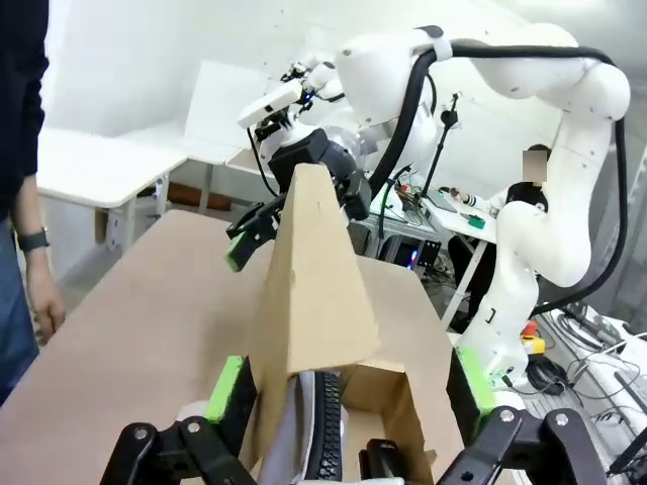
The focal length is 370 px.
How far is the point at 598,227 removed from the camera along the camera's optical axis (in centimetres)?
289.8

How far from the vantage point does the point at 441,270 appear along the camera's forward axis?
9.482ft

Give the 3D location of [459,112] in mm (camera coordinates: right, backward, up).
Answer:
(1206, -2958, 1202)

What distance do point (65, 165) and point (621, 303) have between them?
4.705 metres

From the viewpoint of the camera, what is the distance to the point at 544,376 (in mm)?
790

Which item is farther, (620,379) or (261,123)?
(620,379)

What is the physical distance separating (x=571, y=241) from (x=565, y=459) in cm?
62.9

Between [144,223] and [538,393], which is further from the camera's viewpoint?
[144,223]

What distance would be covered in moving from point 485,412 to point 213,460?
0.259 ft

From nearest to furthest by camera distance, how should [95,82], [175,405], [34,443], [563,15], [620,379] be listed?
[34,443]
[175,405]
[620,379]
[95,82]
[563,15]

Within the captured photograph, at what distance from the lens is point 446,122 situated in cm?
192.8

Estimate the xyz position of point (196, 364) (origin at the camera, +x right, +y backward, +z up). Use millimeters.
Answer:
(-153, -411, -141)

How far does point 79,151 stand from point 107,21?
0.989 metres

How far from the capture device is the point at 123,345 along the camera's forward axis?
1.287 feet

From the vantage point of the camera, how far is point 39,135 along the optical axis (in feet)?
3.312

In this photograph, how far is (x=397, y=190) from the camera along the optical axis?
2.060m

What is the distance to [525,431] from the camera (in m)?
0.084

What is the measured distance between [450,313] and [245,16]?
2.679 m

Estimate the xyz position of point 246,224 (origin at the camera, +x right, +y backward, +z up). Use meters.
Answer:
(-0.078, -0.365, 0.023)

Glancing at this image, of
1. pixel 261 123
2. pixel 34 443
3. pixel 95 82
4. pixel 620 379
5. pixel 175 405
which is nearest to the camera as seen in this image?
pixel 34 443

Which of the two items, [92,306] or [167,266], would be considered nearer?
[92,306]

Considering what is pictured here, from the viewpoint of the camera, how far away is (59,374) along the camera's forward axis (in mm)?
314

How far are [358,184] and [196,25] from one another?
2988 mm
